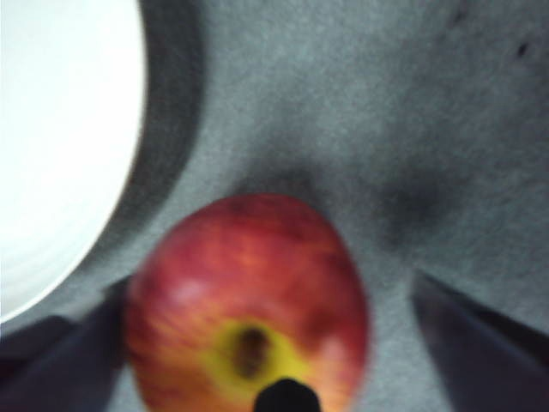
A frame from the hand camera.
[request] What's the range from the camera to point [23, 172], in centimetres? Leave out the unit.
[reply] 15.5
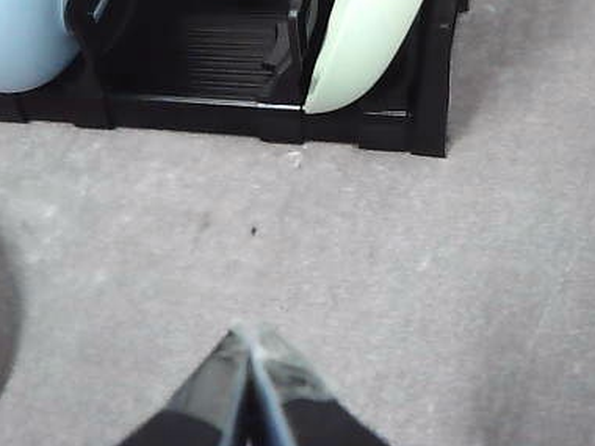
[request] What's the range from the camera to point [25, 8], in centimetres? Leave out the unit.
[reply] 29.1
